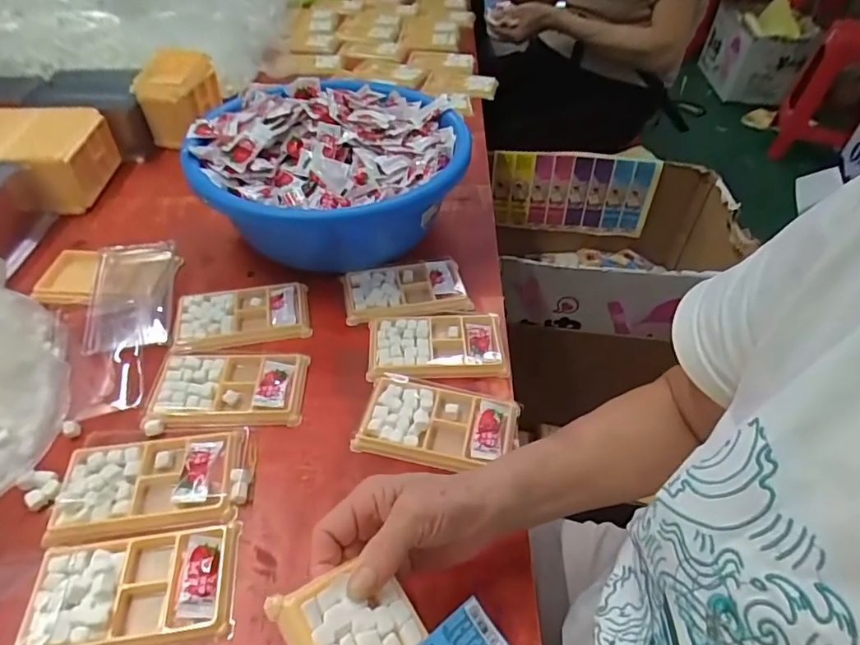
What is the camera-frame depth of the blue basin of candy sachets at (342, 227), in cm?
63.2
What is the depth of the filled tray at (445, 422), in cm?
46.9
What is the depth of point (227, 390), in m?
0.48
